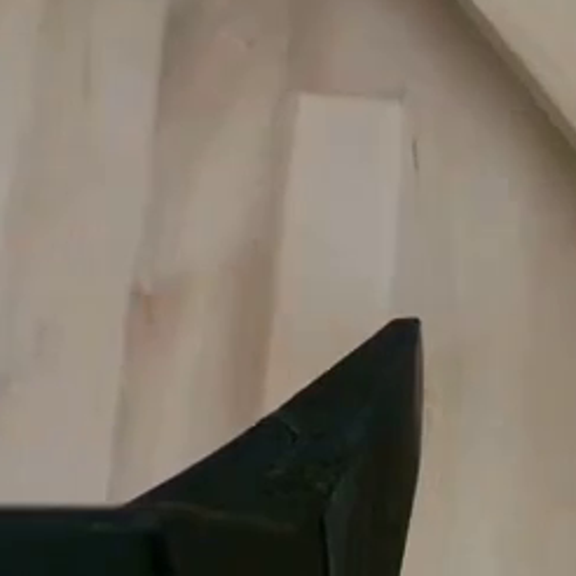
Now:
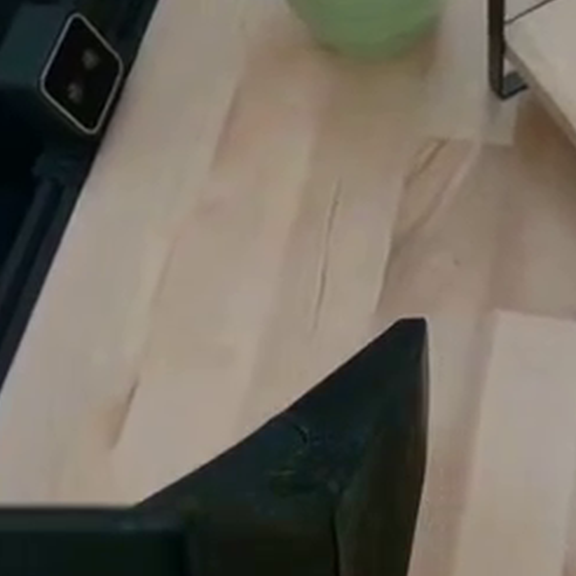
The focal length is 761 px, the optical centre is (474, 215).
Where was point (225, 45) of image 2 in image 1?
out of view
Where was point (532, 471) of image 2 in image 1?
[348, 263]
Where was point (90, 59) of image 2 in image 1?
out of view
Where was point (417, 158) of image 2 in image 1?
out of view
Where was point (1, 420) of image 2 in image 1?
out of view
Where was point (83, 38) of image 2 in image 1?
out of view
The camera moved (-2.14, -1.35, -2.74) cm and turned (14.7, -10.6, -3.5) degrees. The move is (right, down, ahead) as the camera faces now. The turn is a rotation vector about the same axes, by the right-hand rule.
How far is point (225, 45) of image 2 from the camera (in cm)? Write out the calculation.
Same point in image 1: out of view, so can't triangulate
Depth ≈ 38.2 cm
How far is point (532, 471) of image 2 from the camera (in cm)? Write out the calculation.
Same point in image 1: (348, 263)
Lens distortion: small
Without the rotation = (348, 263) rotated by (-14.7, 10.6, 3.5) degrees = (479, 461)
Shift in x = 479 - 532 = -53 px
Pixels from centre = 479 - 474 = 5 px
Depth = (focal length × move right - pixels from centre × move ahead) / shift = (761 × (-2.14) - 5 × (-2.74)) / (-53) = (-1628.54 - (-13.7)) / (-53) = -1614.84 / (-53) = 30.5 cm
